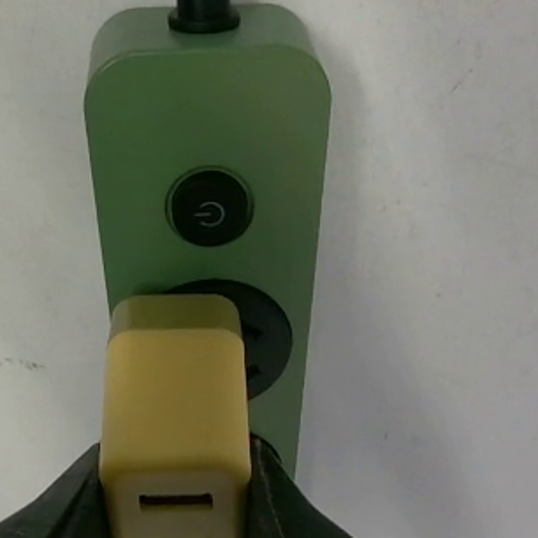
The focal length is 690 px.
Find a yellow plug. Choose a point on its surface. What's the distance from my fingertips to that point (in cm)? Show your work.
Where the fingertips would meet: at (177, 441), depth: about 14.9 cm
Yellow plug: at (174, 435), depth: about 12.5 cm
Forward = object depth - fingertip depth = 12.5 - 14.9 = -2.4 cm
Right of the fingertips: about 0.0 cm
Down from the fingertips: about -0.4 cm
Straight-line distance = sqrt(forward^2 + right^2 + down^2) = sqrt((-2.4)^2 + 0.0^2 + (-0.4)^2) = 2.4 cm
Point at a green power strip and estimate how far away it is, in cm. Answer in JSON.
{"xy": [211, 132], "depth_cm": 12.4}
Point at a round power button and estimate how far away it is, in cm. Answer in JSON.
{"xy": [208, 208], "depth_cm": 13.4}
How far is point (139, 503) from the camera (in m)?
0.098
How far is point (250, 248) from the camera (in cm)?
14.1
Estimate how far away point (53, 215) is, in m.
0.166
